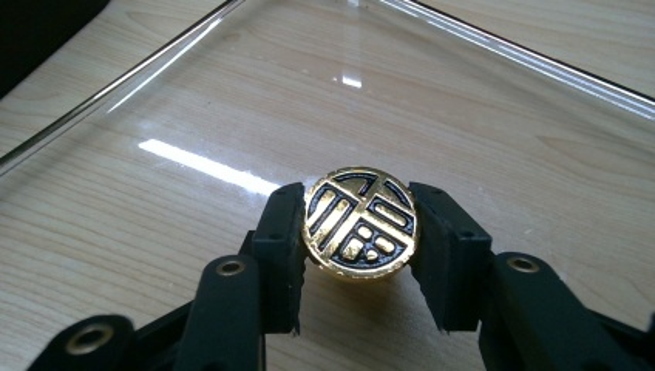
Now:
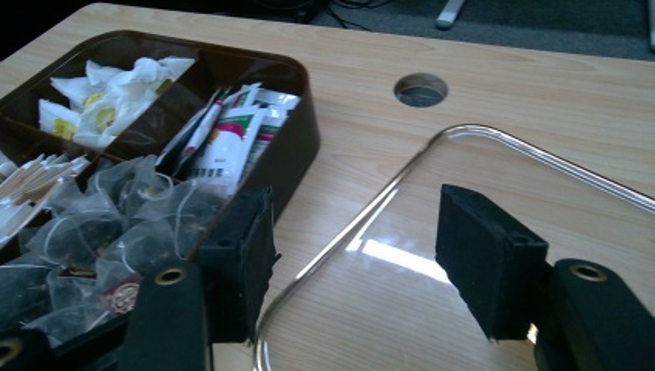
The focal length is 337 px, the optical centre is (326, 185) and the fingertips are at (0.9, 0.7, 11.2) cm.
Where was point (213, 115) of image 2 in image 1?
out of view
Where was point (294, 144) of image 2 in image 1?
out of view
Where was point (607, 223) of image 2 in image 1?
[490, 115]
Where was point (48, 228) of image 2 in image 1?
out of view
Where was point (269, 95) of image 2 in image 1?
out of view
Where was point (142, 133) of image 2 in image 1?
out of view
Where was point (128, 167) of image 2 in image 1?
out of view
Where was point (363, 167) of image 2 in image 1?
[168, 31]
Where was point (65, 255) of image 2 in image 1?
out of view
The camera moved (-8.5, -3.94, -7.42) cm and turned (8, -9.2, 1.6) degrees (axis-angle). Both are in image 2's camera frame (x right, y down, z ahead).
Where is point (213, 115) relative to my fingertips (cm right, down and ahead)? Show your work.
Match in image 1: out of view, so can't triangulate
Estimated depth ≈ 25.4 cm
Right of the camera = (x − centre x) × depth ÷ focal length = (213 − 326) × 25.4 ÷ 337 = -8.5 cm
Down from the camera = (y − centre y) × depth ÷ focal length = (115 − 185) × 25.4 ÷ 337 = -5.3 cm
From the fingertips = (right, down, depth) − fingertips = (-8.5, -5.3, 25.4) − (0.9, 0.7, 11.2) = (-9.4, -6.0, 14.2) cm
Is that point where the fingertips would close? no
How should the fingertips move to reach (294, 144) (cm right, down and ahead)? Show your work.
Match in image 1: out of view, so can't triangulate
Estimated depth ≈ 24.1 cm
Right of the camera = (x − centre x) × depth ÷ focal length = (294 − 326) × 24.1 ÷ 337 = -2.3 cm
Down from the camera = (y − centre y) × depth ÷ focal length = (144 − 185) × 24.1 ÷ 337 = -2.9 cm
From the fingertips = (right, down, depth) − fingertips = (-2.3, -2.9, 24.1) − (0.9, 0.7, 11.2) = (-3.2, -3.6, 12.9) cm
Is that point where the fingertips would close? no
